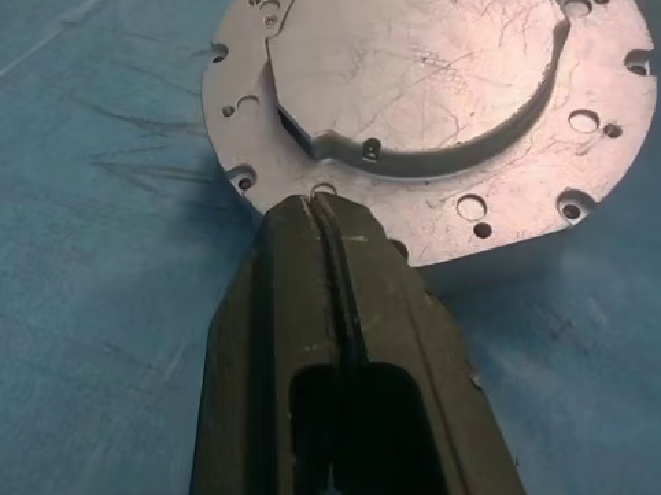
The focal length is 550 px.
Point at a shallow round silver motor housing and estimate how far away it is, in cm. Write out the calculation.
Location: (399, 70)
Edges: (212, 141), (645, 26)
Span in pixels = √((645 - 212)² + (141 - 26)²) = 448 px
Real span ≈ 9.6 cm
Depth = focal length × real span / span in pixels = 550 × 9.6 / 448 = 11.8 cm
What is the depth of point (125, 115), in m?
0.187
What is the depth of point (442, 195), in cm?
11.0
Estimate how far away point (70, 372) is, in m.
0.129
